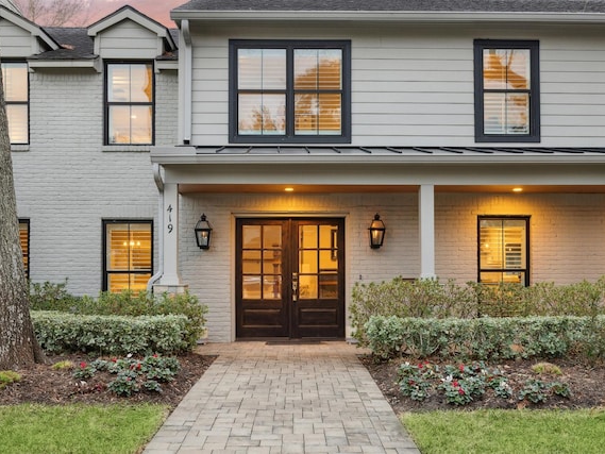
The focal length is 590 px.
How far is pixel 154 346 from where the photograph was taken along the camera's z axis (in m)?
7.75

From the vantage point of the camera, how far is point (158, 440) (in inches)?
201

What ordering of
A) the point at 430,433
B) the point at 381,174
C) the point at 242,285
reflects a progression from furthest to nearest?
the point at 242,285
the point at 381,174
the point at 430,433

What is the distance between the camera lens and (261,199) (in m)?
10.6

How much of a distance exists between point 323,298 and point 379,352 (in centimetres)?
285

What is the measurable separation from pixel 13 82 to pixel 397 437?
379 inches

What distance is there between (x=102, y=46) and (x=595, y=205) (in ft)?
31.2

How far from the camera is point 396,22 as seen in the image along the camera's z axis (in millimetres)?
10111

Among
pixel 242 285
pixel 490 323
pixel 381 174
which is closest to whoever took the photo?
pixel 490 323

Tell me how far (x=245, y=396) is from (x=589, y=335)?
4.49m

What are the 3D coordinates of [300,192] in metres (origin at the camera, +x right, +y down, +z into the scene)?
(-0.04, -0.61, 10.59)

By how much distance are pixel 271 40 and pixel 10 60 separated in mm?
4949

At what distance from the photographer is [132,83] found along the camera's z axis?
10.9 metres

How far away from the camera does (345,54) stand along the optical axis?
33.8 ft

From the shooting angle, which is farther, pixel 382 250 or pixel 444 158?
pixel 382 250

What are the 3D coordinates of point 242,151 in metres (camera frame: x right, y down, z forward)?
(-0.95, -1.20, 9.35)

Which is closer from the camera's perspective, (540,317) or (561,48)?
(540,317)

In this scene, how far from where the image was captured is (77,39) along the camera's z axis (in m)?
12.3

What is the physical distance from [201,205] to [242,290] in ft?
5.65

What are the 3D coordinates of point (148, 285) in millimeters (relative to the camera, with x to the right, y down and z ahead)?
(-2427, 920, 9248)

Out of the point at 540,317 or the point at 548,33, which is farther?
the point at 548,33

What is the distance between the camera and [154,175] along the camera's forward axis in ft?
29.0

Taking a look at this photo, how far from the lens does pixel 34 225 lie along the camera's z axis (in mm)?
10730
